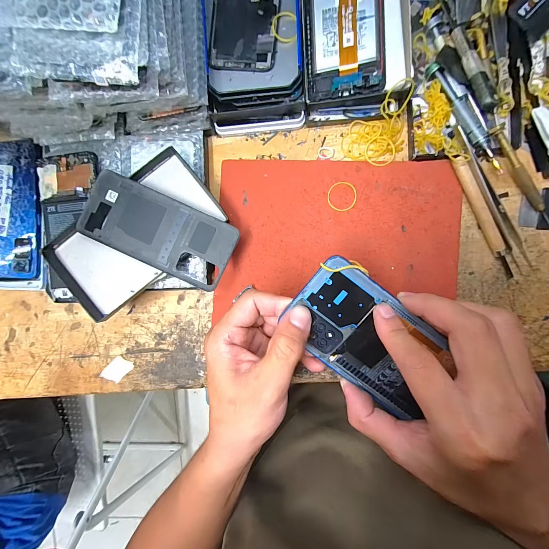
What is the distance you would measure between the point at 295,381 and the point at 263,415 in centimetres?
12.2

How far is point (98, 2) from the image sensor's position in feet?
0.565

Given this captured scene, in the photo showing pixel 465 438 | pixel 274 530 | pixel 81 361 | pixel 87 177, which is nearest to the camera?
pixel 465 438

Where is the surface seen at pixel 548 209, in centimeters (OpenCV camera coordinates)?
(26.2, -6.2, 26.2)

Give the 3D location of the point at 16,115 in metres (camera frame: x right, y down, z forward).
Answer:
(-0.253, -0.156, 0.269)

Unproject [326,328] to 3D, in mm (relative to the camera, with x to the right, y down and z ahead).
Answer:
(38, 40, 204)

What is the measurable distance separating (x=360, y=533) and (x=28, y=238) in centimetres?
44.5

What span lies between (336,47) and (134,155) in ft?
0.758

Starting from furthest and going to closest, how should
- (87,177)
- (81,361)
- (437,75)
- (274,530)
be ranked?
1. (81,361)
2. (87,177)
3. (437,75)
4. (274,530)

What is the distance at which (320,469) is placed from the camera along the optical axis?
27.9 cm

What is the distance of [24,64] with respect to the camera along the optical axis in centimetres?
18.8

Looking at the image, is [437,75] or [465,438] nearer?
[465,438]

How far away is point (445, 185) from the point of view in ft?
0.903

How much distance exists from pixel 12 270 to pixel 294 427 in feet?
1.269

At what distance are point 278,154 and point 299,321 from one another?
20.1cm

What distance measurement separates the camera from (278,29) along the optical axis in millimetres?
268

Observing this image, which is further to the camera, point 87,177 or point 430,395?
point 87,177

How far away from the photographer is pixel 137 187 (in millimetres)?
280

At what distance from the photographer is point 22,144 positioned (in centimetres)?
31.2

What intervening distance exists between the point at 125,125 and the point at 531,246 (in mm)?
435

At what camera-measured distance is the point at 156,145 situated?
0.969 feet

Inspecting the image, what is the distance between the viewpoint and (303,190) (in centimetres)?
29.5

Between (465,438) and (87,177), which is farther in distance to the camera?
(87,177)
